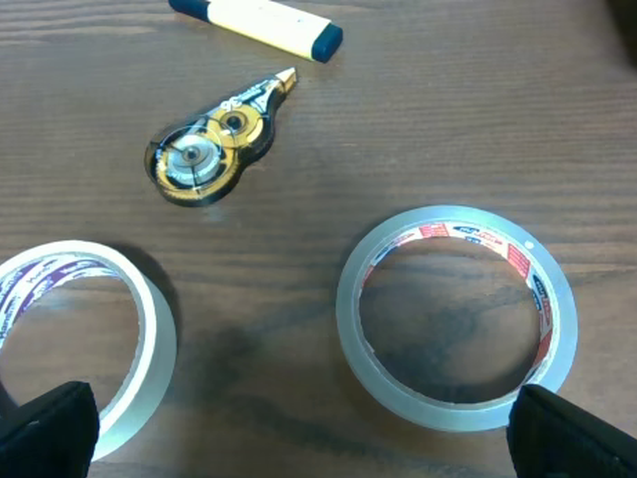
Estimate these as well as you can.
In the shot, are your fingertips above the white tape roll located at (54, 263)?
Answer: No
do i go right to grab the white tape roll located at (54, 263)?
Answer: No
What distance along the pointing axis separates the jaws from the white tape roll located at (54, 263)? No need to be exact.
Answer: About 10 cm
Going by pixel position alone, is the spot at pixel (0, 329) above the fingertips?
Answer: Yes
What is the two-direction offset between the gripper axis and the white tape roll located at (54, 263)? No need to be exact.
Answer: 11 cm left, then 2 cm down
